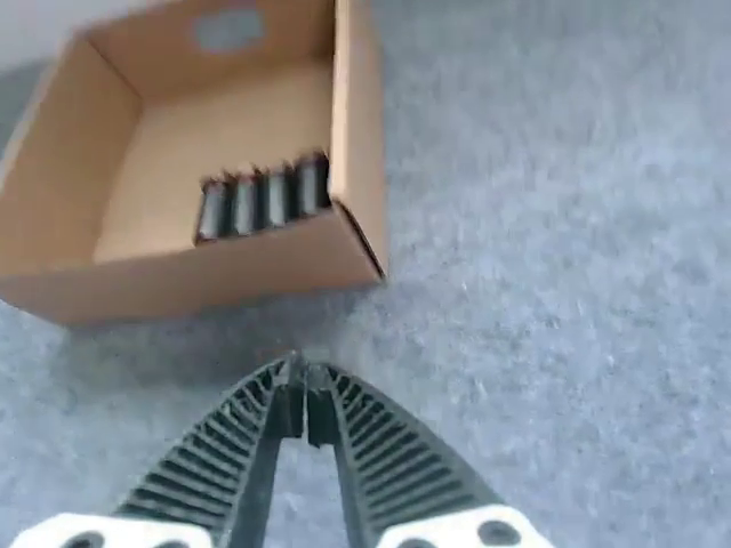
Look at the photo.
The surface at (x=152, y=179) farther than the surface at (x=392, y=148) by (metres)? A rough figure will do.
0.06 metres
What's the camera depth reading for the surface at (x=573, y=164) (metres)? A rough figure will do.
0.24 metres
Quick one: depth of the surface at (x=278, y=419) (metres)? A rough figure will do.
0.11 metres
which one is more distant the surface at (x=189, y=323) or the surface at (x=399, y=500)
The surface at (x=189, y=323)
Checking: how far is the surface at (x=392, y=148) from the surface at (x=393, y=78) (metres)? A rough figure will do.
0.06 metres
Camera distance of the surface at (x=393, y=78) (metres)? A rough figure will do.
0.31 metres
